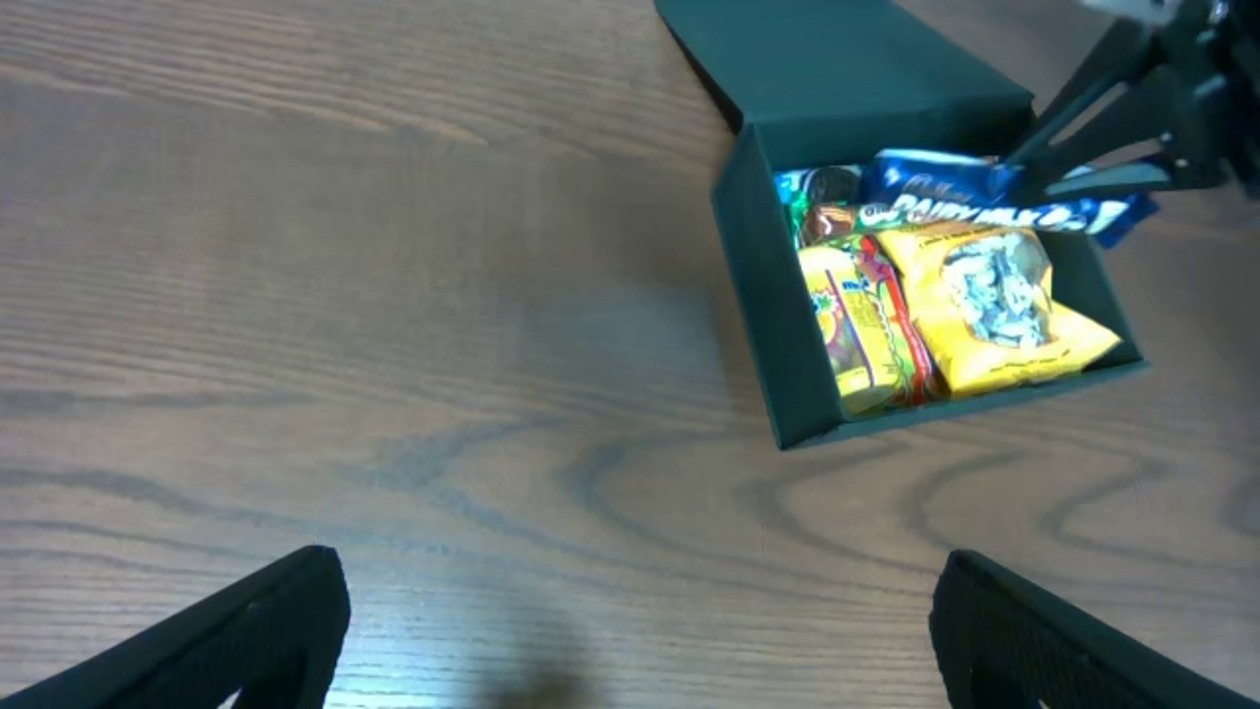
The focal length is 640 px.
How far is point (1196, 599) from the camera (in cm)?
40.5
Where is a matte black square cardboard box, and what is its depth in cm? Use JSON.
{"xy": [837, 81], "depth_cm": 41.1}
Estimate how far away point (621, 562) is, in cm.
35.9
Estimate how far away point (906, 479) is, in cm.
40.0
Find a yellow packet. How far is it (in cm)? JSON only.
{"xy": [1008, 337], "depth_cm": 36.9}
